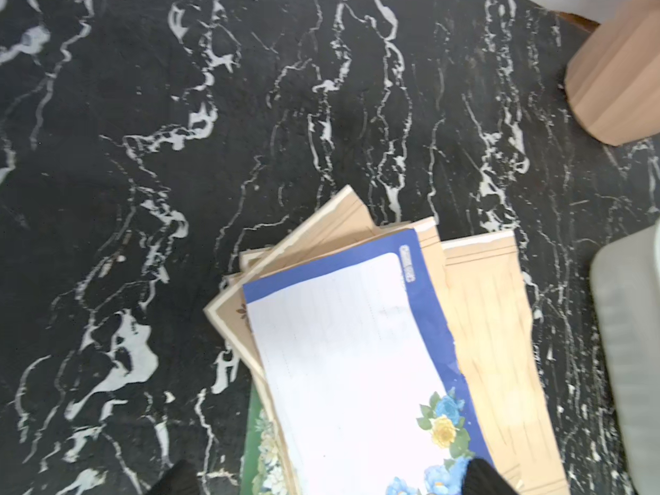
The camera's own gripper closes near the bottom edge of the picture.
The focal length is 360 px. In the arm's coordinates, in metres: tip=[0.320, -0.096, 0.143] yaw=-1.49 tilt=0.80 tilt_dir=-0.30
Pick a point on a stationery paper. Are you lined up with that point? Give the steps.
Stationery paper: pixel (369, 394)
Where the gripper would land if lowered straight down: (254, 425)
Gap right in the picture ≈ 0.066 m
Gap up in the picture ≈ 0.017 m
Picture right, in the arm's axes = (cos(yaw), sin(yaw)) = (cos(-1.49), sin(-1.49)) = (0.081, -0.997)
Picture up, in the arm's axes = (-sin(yaw), cos(yaw)) = (0.997, 0.081)
Move = gap right * picture right + gap up * picture up = 0.066 * (0.081, -0.997) + 0.017 * (0.997, 0.081) = (0.022, -0.064) m
Goal = tip + move = (0.320, -0.096) + (0.022, -0.064) = (0.342, -0.160) m
Distance to move = sqrt(0.022^2 + (-0.064)^2) = 0.068 m
Lined up (within 0.02 m)? 0.068 >= 0.02, so no
